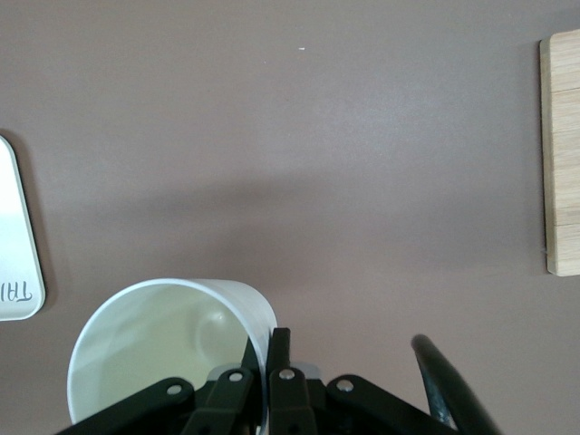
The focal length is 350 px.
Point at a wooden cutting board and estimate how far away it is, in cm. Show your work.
Position in the image: (558, 50)
Edge pixels: (560, 33), (560, 275)
Apparent size = 275 − 33 = 242 px
Actual size ≈ 23.4 cm
Distance from the camera = focal length × actual size / apparent size = 350 × 23.4 / 242 = 33.8 cm
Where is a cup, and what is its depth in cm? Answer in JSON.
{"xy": [164, 328], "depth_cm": 18.0}
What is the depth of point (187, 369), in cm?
19.2
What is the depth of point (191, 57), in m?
0.358
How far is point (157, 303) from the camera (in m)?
0.170
